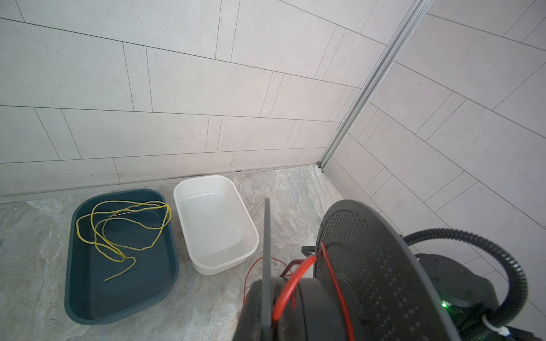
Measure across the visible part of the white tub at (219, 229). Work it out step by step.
Actual size ≈ 16.9 cm
Edges: (183, 232), (247, 211)
Apparent size = √((247 - 183)² + (232 - 211)²) = 67 px
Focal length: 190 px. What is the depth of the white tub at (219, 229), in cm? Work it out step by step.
Depth = focal length · actual size / apparent size = 190 · 16.9 / 67 = 47.9 cm
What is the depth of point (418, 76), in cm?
58.7
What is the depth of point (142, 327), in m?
0.346
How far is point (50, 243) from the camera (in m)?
0.388
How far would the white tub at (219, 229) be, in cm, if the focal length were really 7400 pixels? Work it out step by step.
Depth = focal length · actual size / apparent size = 7400 · 16.9 / 67 = 1866.6 cm
